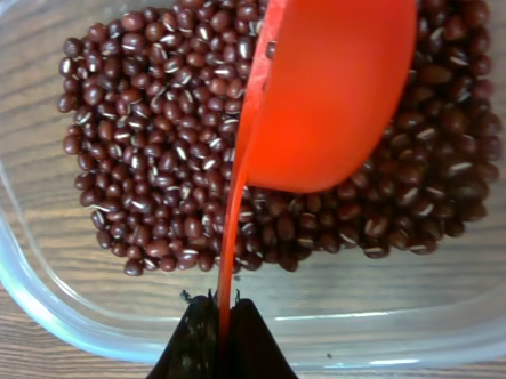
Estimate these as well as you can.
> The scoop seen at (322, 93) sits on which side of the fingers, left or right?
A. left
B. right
B
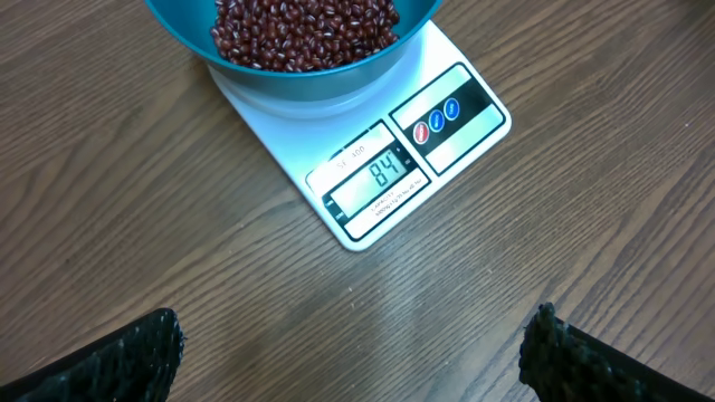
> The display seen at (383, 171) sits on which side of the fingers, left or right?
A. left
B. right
B
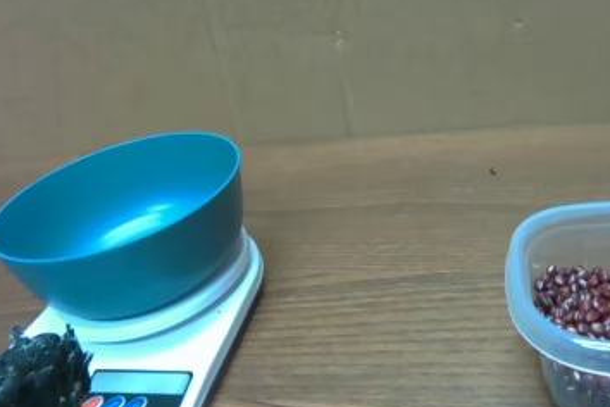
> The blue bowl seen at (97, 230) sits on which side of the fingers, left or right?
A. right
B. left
B
